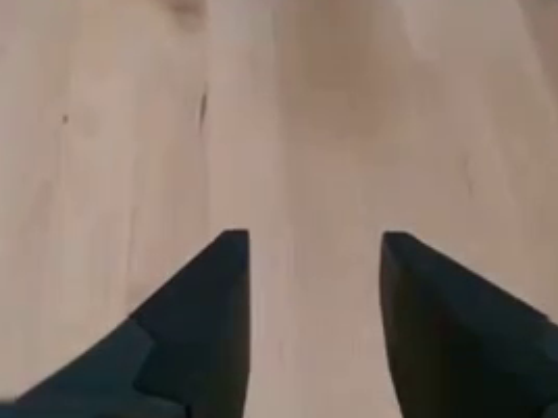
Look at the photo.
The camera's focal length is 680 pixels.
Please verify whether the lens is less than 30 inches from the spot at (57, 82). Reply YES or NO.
YES
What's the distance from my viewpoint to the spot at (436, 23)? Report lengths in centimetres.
48.4 centimetres
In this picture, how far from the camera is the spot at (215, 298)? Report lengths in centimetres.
8.0 centimetres
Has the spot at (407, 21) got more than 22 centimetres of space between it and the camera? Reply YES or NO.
YES
